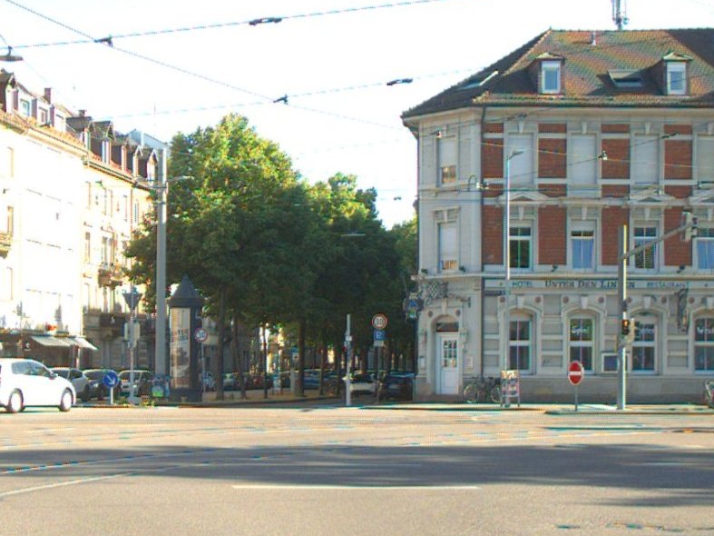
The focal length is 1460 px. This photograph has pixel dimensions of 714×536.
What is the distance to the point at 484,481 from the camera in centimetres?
1799

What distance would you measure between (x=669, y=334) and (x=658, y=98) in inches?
349

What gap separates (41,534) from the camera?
11.7m

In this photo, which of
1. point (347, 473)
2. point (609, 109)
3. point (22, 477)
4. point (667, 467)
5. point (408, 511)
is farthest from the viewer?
point (609, 109)

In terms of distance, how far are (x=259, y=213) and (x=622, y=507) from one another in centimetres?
5387

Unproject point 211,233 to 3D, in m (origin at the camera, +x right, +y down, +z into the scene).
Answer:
(-6.53, -1.48, 66.04)

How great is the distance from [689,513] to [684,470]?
525 cm

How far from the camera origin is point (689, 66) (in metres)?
60.9

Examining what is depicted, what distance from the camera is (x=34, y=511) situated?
1340cm

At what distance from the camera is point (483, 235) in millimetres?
59084

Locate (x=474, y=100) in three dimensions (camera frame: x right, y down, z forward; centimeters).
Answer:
(450, -619, 5862)

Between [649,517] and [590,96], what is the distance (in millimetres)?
46627

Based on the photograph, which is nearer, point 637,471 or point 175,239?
point 637,471

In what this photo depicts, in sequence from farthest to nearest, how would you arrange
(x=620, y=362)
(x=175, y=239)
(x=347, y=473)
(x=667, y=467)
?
(x=175, y=239), (x=620, y=362), (x=667, y=467), (x=347, y=473)

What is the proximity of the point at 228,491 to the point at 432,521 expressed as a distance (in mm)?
3089

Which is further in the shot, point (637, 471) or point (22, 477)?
point (637, 471)

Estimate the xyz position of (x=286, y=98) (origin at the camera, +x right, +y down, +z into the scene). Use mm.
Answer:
(-1162, -2607, 23920)

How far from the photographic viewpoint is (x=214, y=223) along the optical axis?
66.5m

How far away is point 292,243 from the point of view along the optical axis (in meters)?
70.0

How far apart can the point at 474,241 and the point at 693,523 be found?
44.9 metres

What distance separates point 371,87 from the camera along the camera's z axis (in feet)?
76.9

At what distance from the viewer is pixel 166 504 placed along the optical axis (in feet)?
47.0

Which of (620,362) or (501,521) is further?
(620,362)
